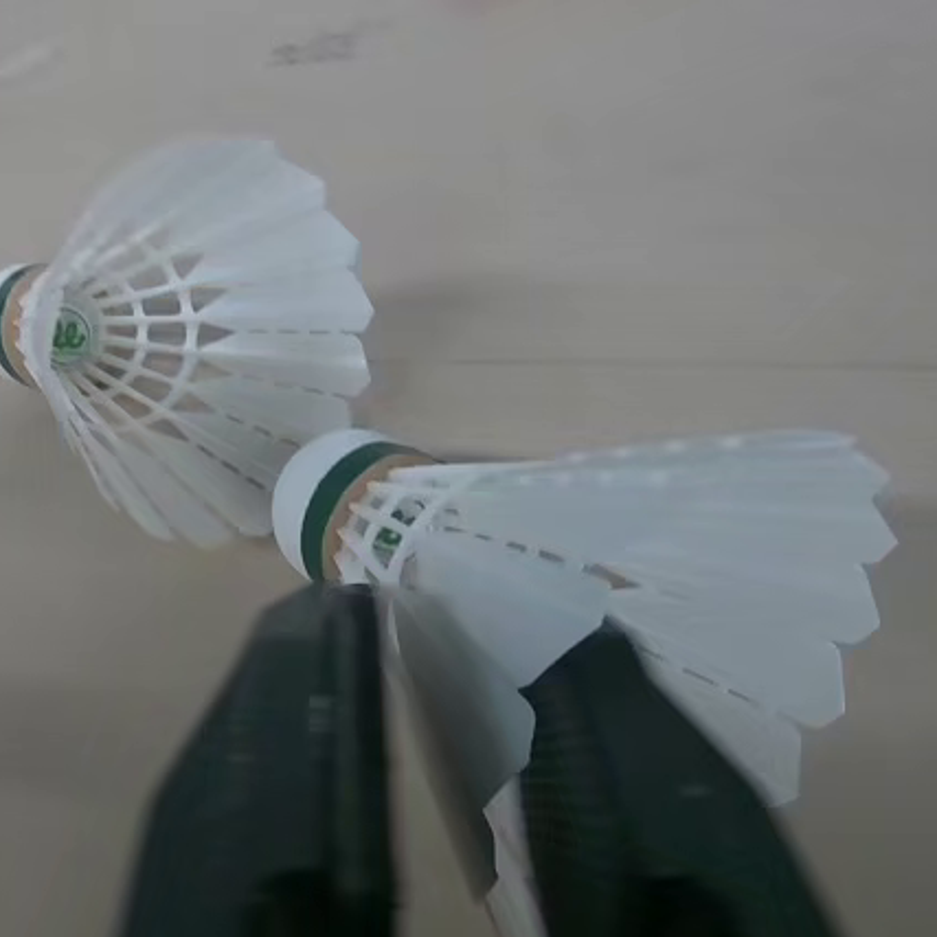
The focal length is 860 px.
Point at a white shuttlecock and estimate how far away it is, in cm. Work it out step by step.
Position in the image: (185, 339)
Edge pixels: (76, 451), (341, 224)
Size in pixels = sqrt((341 - 76)^2 + (451 - 224)^2) = 349 px
Real size: about 6.8 cm
Distance from the camera = focal length * real size / size in pixels = 860 * 6.8 / 349 = 16.8 cm
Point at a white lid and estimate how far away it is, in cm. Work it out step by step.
Position in the image: (312, 461)
Edge pixels: (279, 549), (353, 430)
Size in pixels = sqrt((353 - 279)^2 + (549 - 430)^2) = 140 px
Real size: about 2.3 cm
Distance from the camera = focal length * real size / size in pixels = 860 * 2.3 / 140 = 14.1 cm
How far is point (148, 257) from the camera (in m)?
0.163
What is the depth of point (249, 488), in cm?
16.7
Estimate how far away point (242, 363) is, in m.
0.167
